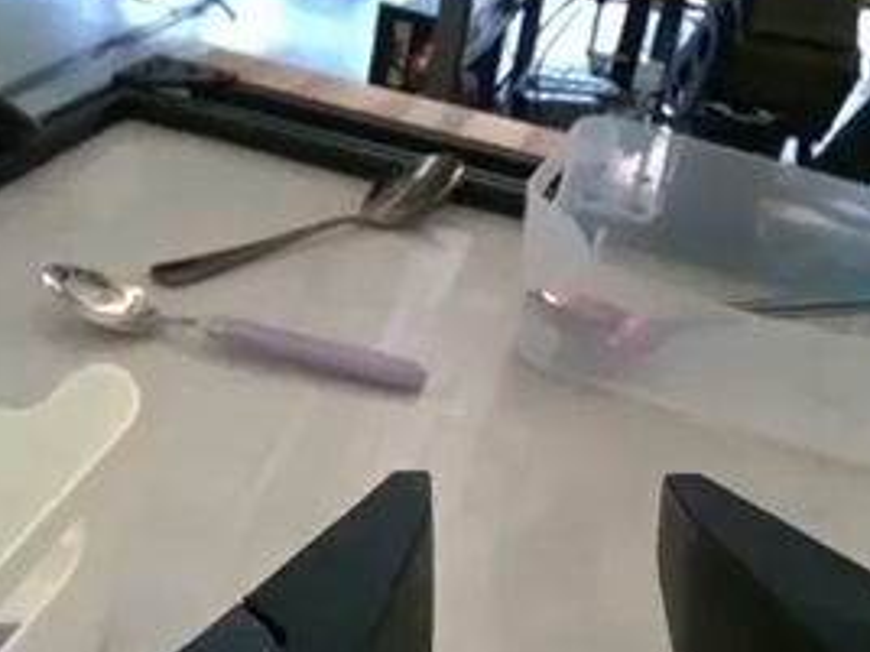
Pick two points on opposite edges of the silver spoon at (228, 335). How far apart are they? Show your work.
True span ≈ 16.2 cm
Edges: (44, 284), (419, 389)
Apparent span = sqrt((419 - 44)^2 + (389 - 284)^2) = 389 px
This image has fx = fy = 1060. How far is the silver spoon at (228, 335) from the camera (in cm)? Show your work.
Distance = focal length * true span / apparent span = 1060 * 16.2 / 389 = 44.1 cm
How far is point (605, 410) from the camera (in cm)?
46.2
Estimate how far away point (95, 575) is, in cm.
27.1
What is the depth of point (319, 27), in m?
3.560
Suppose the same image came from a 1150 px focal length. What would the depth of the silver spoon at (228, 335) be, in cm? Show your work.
Distance = focal length * true span / apparent span = 1150 * 16.2 / 389 = 47.9 cm
